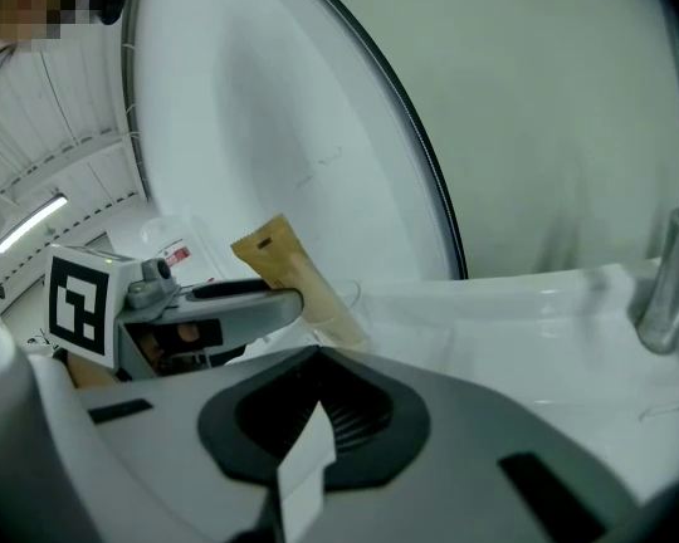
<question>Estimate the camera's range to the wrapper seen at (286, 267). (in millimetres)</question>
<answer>135</answer>
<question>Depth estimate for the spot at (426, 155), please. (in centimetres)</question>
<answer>27.2</answer>
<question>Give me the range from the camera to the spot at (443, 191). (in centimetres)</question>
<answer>29.0</answer>
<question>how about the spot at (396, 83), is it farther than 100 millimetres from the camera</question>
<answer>Yes.</answer>
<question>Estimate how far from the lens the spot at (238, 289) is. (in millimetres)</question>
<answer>156</answer>
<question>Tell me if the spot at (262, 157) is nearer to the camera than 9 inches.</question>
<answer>No.</answer>
